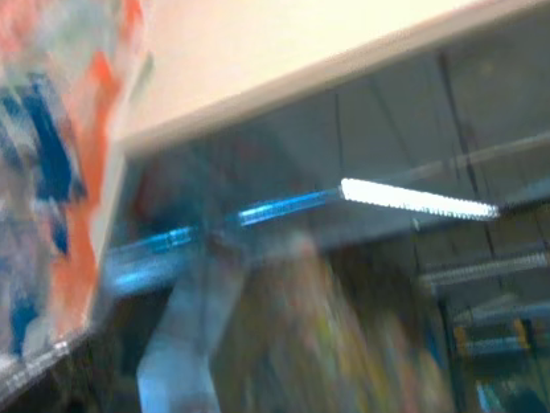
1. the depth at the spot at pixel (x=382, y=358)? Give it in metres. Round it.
2.83 m
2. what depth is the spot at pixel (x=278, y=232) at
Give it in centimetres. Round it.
250 cm
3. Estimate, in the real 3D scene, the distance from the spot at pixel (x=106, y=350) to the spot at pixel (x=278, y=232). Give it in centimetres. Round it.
241 cm
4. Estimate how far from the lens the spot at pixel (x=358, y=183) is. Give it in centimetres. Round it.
207 cm
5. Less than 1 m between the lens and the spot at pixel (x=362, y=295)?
nope
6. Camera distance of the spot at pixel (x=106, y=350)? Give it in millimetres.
96 mm
